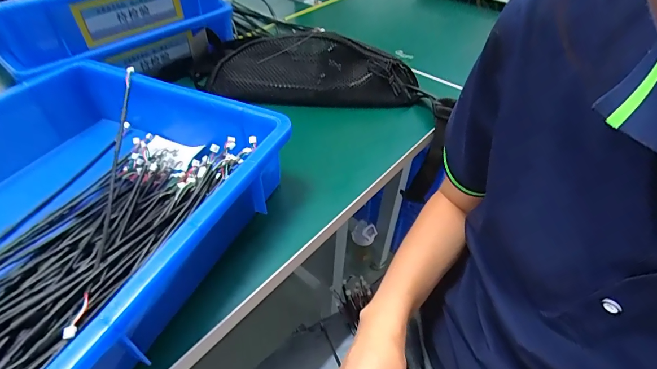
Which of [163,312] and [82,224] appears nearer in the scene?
[163,312]

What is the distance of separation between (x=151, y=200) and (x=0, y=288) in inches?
4.82

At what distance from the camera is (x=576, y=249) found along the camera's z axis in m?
0.254

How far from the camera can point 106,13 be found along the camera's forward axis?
0.432 metres

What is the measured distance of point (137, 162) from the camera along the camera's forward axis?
0.381m

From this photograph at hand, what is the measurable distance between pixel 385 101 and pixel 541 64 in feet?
0.820

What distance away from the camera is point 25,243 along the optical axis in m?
0.309

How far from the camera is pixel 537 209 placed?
0.868ft

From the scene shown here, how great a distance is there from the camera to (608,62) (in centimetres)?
21.1

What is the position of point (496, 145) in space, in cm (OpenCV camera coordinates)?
(13.2, -3.0, 27.7)

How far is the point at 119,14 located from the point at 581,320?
0.582 metres

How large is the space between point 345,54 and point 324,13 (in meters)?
0.438

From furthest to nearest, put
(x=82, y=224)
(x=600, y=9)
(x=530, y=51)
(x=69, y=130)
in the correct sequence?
1. (x=69, y=130)
2. (x=82, y=224)
3. (x=530, y=51)
4. (x=600, y=9)

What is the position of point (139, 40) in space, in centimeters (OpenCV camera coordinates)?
(-24.7, -18.8, 46.3)

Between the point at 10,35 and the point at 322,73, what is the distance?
34.9cm

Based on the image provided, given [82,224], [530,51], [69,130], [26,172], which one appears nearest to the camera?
[530,51]

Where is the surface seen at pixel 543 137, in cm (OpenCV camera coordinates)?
(15.0, -3.3, 24.7)

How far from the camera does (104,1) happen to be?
0.428 m

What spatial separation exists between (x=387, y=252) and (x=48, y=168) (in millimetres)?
858

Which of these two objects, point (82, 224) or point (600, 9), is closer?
point (600, 9)

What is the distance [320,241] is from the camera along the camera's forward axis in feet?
1.118

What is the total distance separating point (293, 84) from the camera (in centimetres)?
46.5

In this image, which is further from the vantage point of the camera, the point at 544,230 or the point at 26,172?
the point at 26,172
